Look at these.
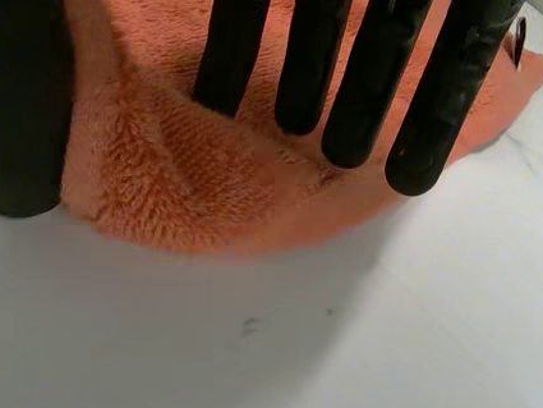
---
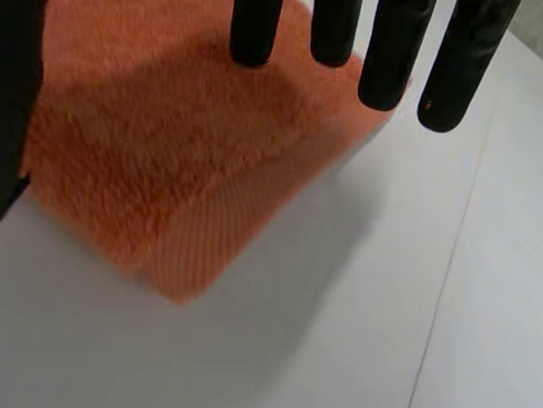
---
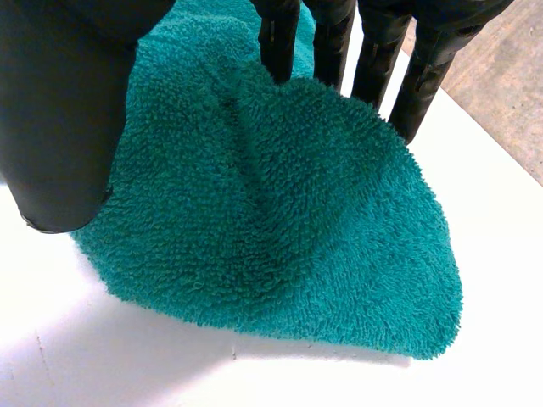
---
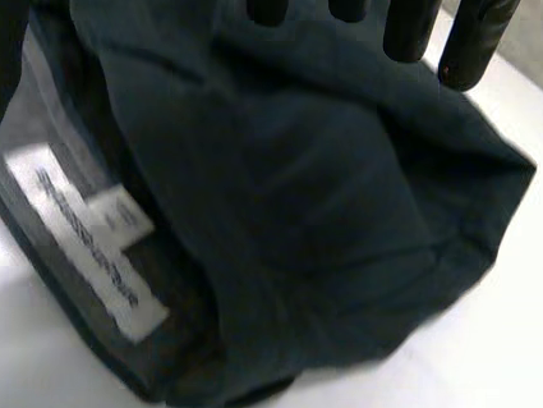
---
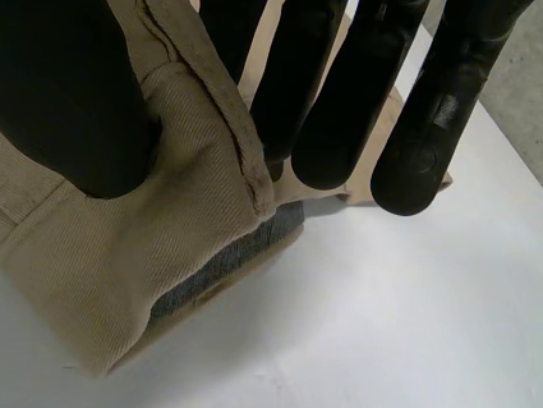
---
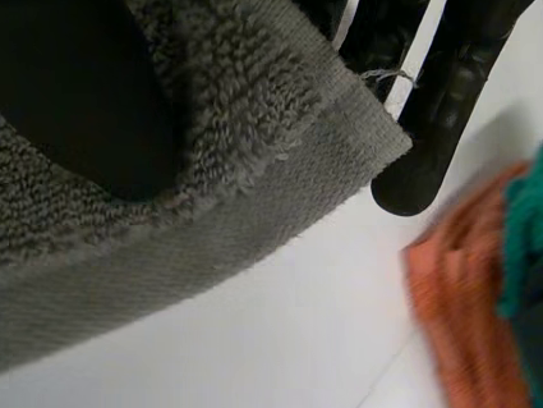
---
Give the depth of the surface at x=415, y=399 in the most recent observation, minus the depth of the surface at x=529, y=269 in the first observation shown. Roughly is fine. 8 cm
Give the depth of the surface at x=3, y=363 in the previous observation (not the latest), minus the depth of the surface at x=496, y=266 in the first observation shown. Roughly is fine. -7 cm
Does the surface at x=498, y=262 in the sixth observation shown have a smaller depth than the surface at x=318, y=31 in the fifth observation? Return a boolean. false
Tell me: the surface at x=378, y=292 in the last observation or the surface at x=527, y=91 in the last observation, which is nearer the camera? the surface at x=378, y=292 in the last observation
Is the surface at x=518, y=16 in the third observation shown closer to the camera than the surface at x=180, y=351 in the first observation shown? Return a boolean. false
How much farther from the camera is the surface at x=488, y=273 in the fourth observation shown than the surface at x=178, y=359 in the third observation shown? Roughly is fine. 16 cm
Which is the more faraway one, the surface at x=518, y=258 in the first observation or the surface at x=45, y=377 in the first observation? the surface at x=518, y=258 in the first observation
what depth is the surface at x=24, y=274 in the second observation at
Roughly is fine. 12 cm
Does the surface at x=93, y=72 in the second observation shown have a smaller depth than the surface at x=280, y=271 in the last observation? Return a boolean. true
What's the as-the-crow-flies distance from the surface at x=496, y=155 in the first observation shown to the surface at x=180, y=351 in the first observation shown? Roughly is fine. 20 cm
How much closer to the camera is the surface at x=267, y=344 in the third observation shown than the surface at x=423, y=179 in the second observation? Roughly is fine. 10 cm
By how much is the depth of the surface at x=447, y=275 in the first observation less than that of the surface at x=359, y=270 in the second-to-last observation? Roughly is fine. 7 cm
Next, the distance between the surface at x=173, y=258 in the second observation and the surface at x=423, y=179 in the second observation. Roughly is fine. 15 cm
